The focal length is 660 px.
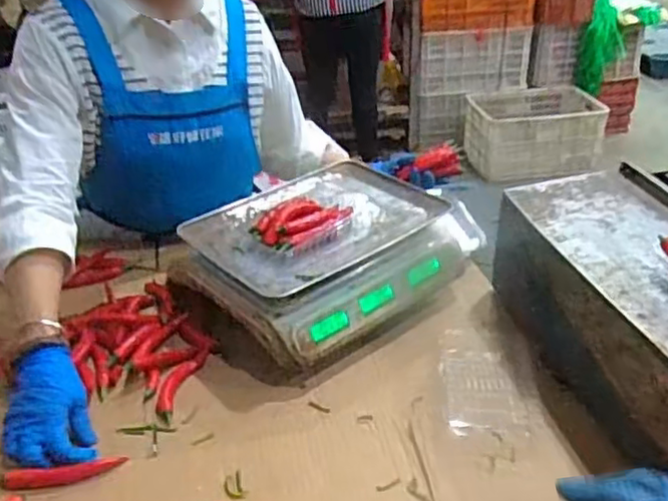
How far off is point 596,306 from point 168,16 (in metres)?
0.699

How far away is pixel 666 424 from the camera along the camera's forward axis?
2.067 ft

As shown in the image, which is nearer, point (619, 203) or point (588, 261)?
point (588, 261)

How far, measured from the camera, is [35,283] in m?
0.774

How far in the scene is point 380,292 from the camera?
0.873 m

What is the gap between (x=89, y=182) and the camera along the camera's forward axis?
102.8 cm

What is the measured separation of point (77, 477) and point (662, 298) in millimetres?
629

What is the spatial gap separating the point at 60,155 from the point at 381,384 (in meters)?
0.517

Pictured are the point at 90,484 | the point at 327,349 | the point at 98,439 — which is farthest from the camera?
the point at 327,349

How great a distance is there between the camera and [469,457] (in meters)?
0.713

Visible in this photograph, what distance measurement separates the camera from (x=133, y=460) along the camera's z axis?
2.354 feet

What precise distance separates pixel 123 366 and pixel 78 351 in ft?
0.219

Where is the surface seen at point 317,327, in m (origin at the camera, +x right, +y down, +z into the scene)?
(-0.021, 0.095, 0.825)

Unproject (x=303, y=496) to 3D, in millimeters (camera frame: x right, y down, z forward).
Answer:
(-31, 252, 680)

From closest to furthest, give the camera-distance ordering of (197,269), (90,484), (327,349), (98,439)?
(90,484), (98,439), (327,349), (197,269)

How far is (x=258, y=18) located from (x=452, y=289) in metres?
0.553

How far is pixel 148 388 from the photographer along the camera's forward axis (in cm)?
81.8

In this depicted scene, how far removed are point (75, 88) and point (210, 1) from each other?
0.807ft

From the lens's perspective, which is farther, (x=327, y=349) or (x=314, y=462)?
(x=327, y=349)

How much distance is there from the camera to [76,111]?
0.906 metres

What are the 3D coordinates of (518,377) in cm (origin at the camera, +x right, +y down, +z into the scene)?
(22.5, 15.5, 81.4)

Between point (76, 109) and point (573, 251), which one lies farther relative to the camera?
point (76, 109)

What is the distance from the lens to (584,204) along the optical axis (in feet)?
2.825
